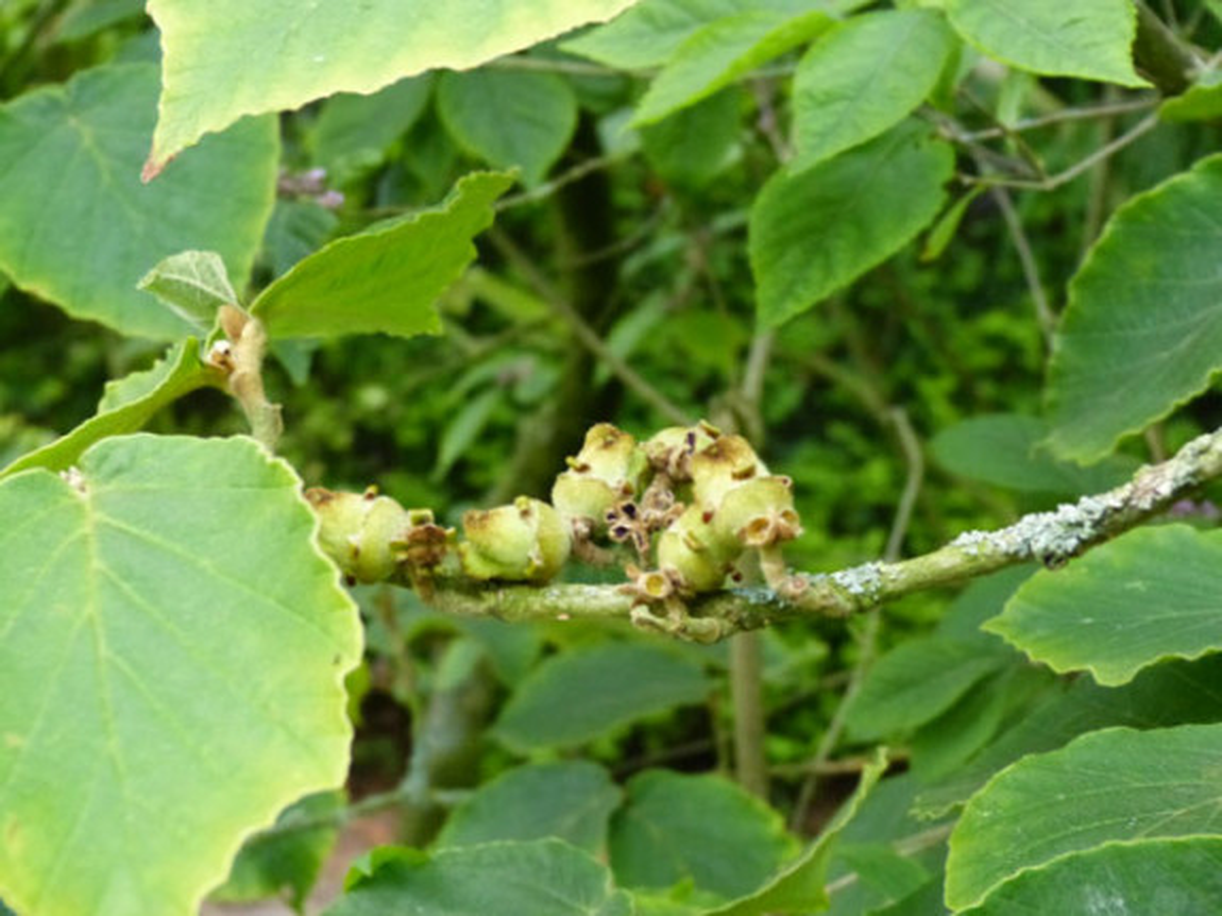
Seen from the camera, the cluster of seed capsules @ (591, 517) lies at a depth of 10.7 in.
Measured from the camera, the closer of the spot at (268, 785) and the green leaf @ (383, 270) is the spot at (268, 785).
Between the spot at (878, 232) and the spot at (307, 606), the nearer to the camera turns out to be the spot at (307, 606).
